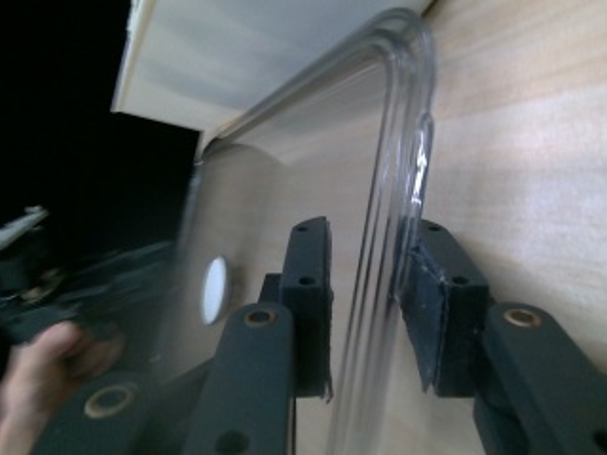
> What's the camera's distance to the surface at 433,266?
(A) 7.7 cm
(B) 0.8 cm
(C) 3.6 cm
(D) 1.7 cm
A
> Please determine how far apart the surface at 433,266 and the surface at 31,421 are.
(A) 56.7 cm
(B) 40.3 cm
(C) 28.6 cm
B
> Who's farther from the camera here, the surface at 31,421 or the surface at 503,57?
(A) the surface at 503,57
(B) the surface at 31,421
B
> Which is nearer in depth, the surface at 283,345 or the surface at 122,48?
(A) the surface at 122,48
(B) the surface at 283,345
B
